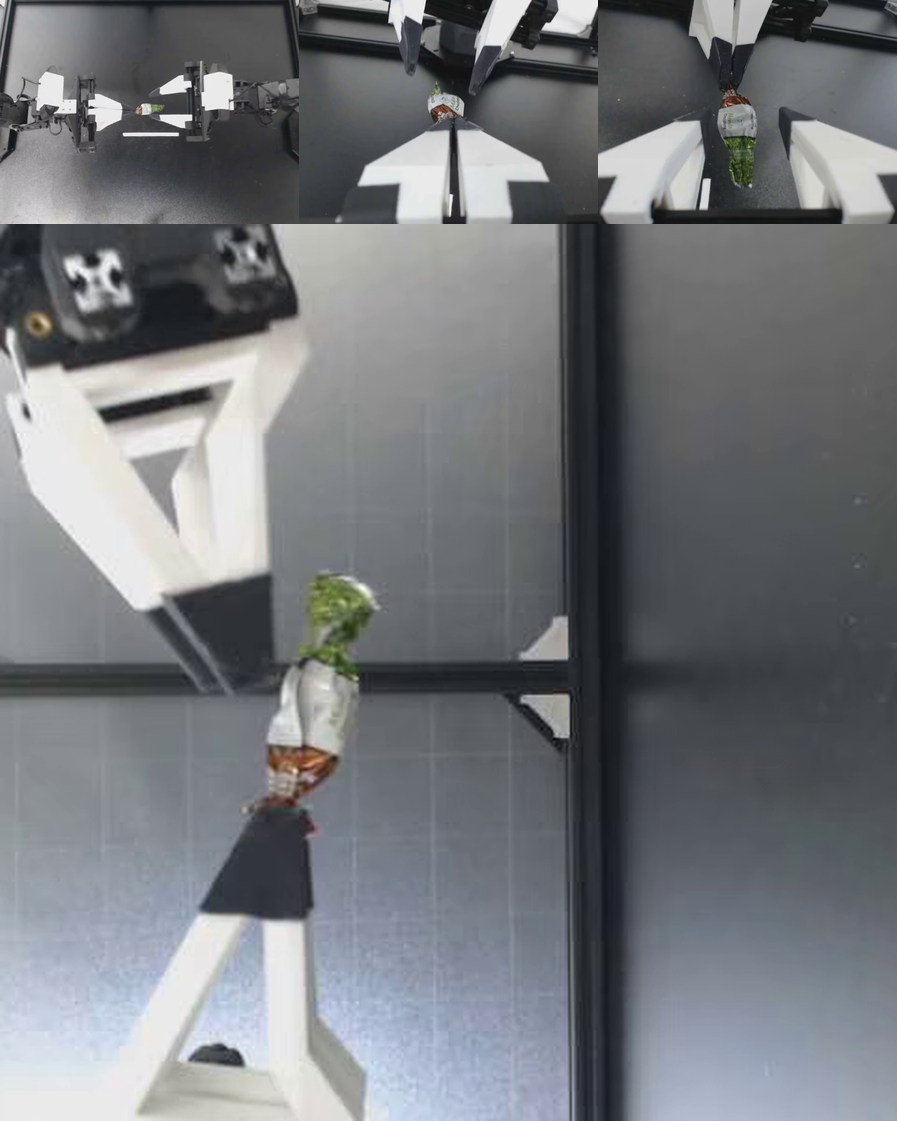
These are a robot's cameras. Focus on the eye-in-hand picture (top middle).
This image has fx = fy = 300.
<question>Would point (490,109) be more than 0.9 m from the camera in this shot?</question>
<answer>no</answer>
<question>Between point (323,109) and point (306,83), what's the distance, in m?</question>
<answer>about 0.085 m</answer>
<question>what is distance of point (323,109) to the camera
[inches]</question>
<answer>about 18.5 in</answer>
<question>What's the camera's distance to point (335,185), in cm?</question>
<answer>about 36.2 cm</answer>
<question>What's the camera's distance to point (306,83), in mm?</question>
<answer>about 520 mm</answer>
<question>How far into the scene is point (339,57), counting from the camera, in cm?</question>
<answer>about 59.8 cm</answer>
